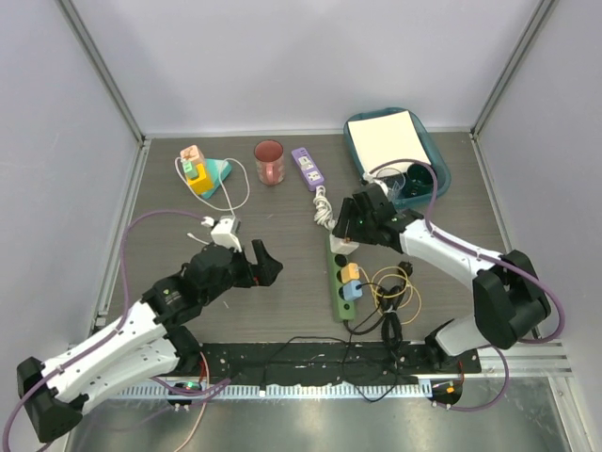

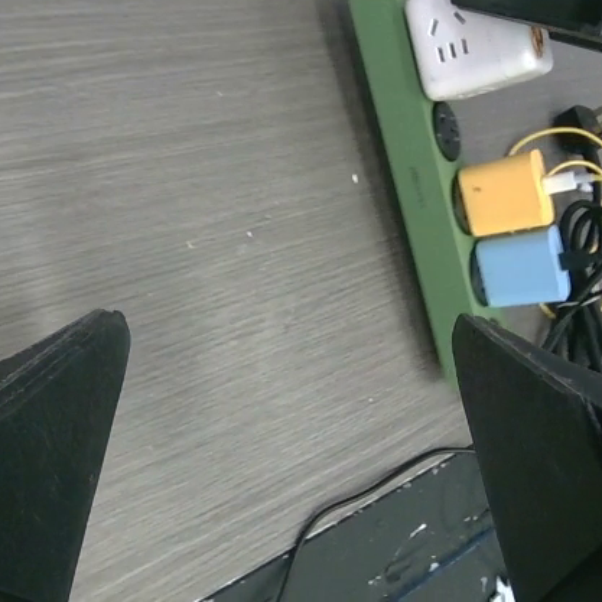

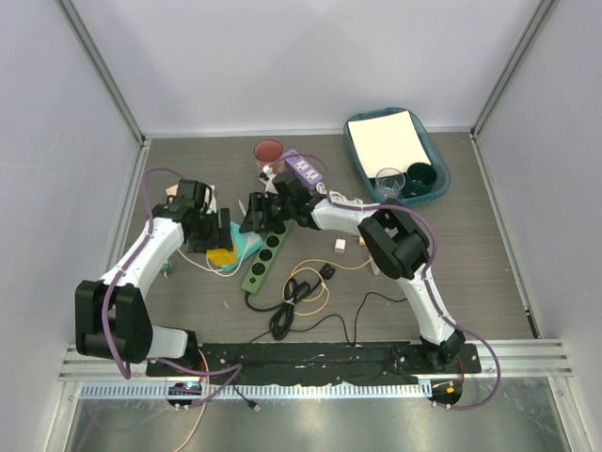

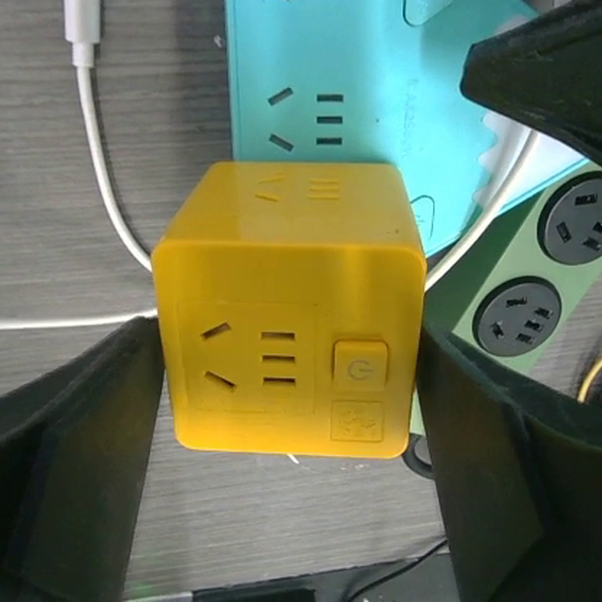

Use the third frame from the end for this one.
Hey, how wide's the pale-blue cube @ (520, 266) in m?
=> 0.047 m
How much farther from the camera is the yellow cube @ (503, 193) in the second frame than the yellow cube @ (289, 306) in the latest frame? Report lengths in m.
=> 0.198 m
